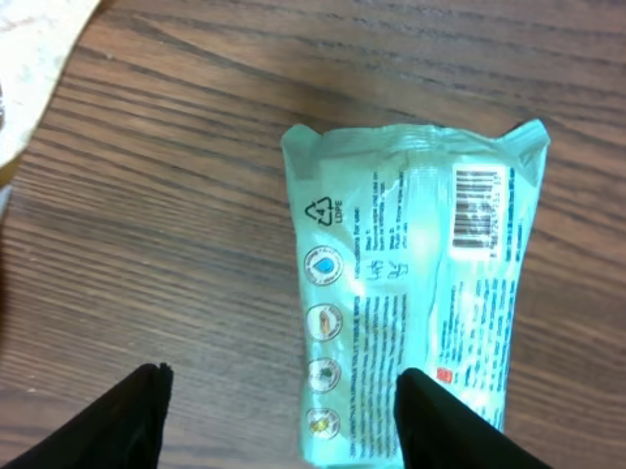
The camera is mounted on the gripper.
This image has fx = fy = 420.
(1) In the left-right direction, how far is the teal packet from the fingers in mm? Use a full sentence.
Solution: To line the gripper up with the teal packet, it needs to move 43 millimetres right.
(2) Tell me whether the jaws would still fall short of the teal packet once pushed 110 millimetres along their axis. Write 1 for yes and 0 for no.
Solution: 0
